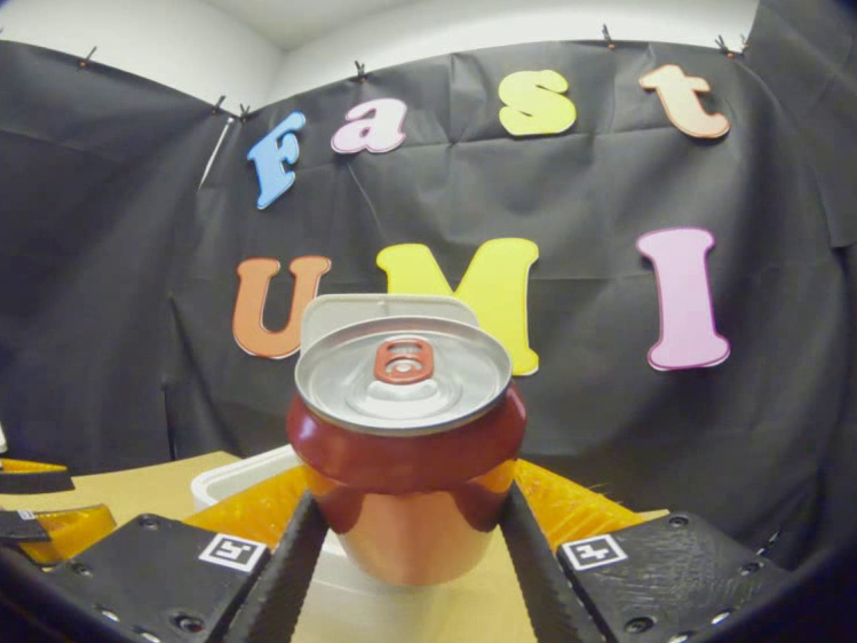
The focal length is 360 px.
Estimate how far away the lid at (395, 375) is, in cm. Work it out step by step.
Actual size ≈ 5.6 cm
Endpoints: (295, 375), (510, 375)
Size in the image = 510 - 295 = 215 px
Depth = focal length * actual size / size in the image = 360 * 5.6 / 215 = 9.4 cm
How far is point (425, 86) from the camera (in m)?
0.909
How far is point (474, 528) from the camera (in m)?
0.091
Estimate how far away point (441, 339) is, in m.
0.106
